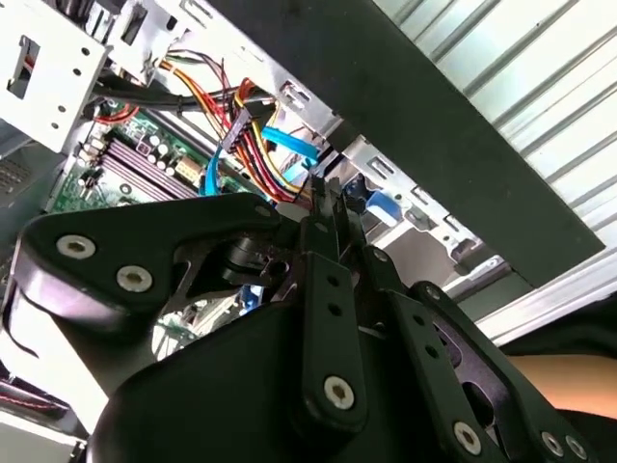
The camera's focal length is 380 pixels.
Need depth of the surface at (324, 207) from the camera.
5.4 in
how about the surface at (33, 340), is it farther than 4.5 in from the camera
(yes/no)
no
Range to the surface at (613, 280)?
16.1 in
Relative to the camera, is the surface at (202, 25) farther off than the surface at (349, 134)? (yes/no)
no
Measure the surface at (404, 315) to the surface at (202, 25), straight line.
4.8 in
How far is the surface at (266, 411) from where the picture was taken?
2.4 in
